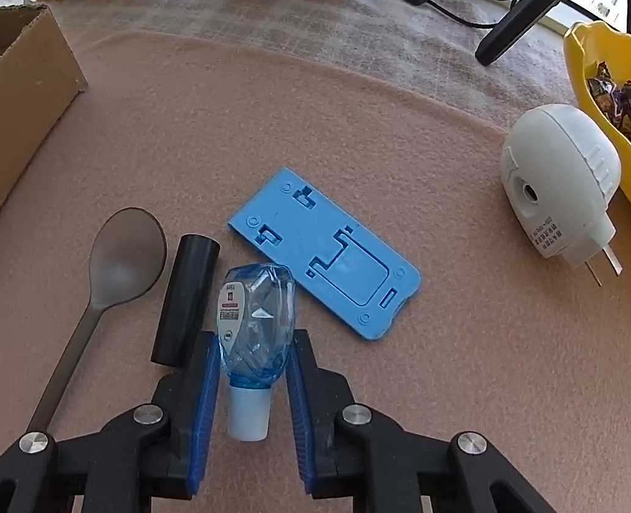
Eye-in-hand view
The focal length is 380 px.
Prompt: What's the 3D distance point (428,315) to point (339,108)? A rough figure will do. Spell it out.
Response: four inches

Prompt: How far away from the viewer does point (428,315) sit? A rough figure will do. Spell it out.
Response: six inches

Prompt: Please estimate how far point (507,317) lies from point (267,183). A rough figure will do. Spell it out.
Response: five inches

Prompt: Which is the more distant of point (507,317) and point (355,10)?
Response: point (355,10)

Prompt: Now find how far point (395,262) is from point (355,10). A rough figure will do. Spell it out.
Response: eight inches

